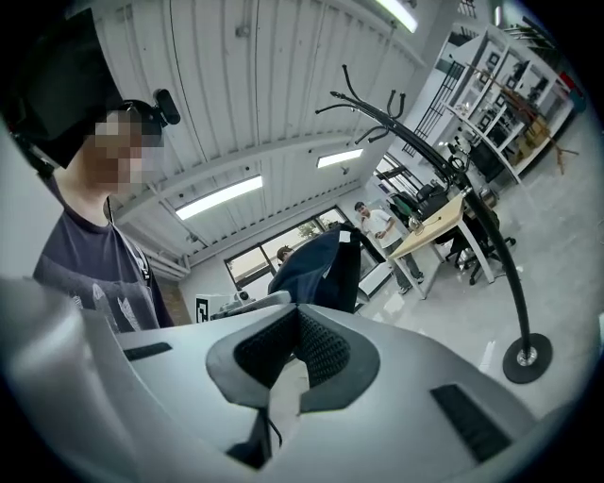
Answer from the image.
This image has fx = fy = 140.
* **estimated depth of the coat rack seen at (x=420, y=145):** 0.40 m.
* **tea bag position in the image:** Not visible.
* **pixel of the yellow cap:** Can't see any yellow cap.
